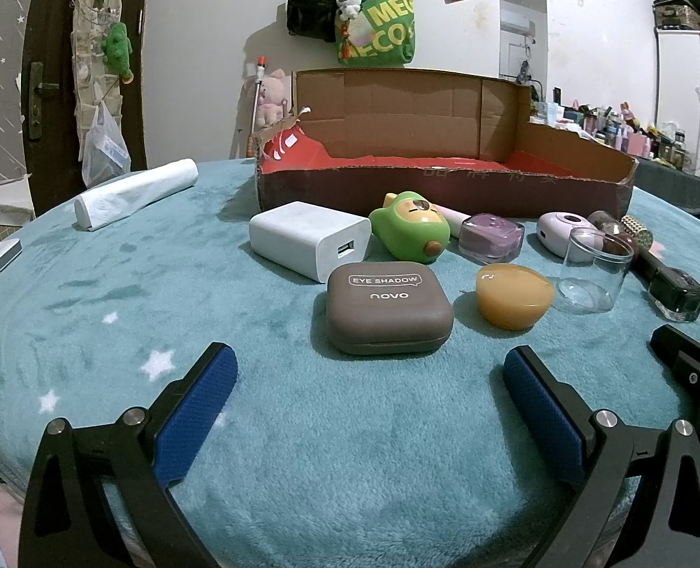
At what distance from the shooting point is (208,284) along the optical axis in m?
0.160

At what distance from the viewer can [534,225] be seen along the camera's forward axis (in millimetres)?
230

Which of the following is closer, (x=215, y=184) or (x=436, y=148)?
(x=215, y=184)

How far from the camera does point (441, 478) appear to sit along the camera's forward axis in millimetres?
74

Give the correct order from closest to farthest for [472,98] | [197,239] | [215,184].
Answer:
[197,239] < [215,184] < [472,98]

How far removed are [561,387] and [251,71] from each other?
151.9 cm

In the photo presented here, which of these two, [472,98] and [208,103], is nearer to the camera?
[472,98]

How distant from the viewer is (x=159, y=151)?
130.5 centimetres

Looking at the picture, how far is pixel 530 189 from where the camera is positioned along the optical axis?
221 millimetres

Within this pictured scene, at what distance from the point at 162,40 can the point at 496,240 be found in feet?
5.577

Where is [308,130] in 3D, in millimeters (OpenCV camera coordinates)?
(-62, -220, 427)

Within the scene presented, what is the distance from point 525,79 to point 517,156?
1.236m

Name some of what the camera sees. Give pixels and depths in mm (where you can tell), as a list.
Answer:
- green toy [411, 234]: 166 mm
- brown eye-shadow case [387, 312]: 114 mm
- white charger [309, 239]: 155 mm
- white roll [135, 194]: 272 mm
- clear cup [595, 268]
- open cardboard box [445, 192]: 224 mm

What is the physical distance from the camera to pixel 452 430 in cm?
8.8

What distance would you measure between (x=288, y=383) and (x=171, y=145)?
5.304 feet

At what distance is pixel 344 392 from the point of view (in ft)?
0.338

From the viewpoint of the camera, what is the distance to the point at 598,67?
1.085 m

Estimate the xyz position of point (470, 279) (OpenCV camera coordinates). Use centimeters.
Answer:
(6.4, -0.2, 16.4)
